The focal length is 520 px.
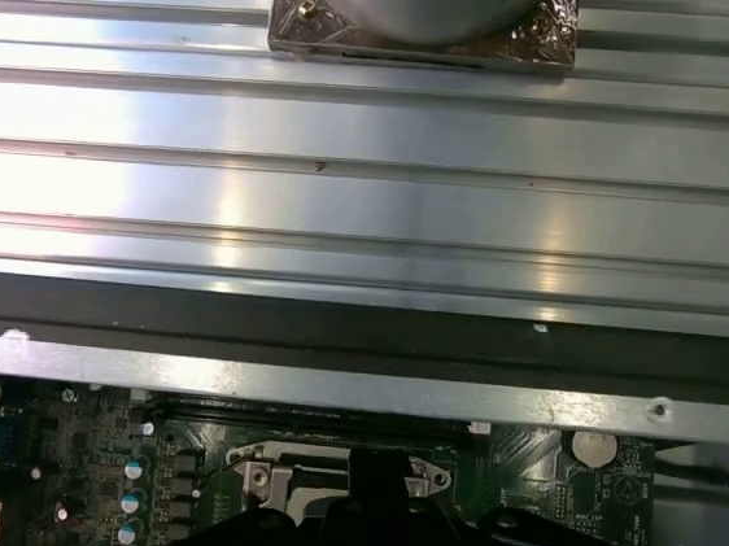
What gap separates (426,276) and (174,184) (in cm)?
14.4

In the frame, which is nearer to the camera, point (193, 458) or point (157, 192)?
point (193, 458)

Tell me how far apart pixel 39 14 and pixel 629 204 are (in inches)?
13.43

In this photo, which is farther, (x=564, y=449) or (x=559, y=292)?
(x=559, y=292)

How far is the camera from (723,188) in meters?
0.271

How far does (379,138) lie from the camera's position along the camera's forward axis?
27.7cm

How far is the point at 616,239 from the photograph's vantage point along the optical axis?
0.272 metres

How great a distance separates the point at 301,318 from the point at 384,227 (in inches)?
7.37

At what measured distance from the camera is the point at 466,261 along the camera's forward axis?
10.73 inches

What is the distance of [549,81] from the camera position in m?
0.278

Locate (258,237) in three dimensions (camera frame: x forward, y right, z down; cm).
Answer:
(27.4, -5.7, -1.9)

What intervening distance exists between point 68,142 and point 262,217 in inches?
4.57

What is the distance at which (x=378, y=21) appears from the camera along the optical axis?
261 mm

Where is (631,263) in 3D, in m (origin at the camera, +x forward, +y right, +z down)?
(0.272, 0.139, -0.005)

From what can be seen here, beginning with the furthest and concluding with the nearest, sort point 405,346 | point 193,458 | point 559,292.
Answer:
point 559,292
point 193,458
point 405,346

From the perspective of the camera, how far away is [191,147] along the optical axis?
0.276 metres

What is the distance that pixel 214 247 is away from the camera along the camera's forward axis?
273 millimetres

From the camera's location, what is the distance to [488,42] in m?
0.271

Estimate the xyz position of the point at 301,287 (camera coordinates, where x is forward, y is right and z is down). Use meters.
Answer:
(0.272, -0.033, 0.008)

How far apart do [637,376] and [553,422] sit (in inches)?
0.66

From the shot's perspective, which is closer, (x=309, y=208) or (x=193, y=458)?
(x=193, y=458)

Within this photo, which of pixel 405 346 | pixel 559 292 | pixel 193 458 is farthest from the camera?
pixel 559 292

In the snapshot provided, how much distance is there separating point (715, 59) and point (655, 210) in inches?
3.51
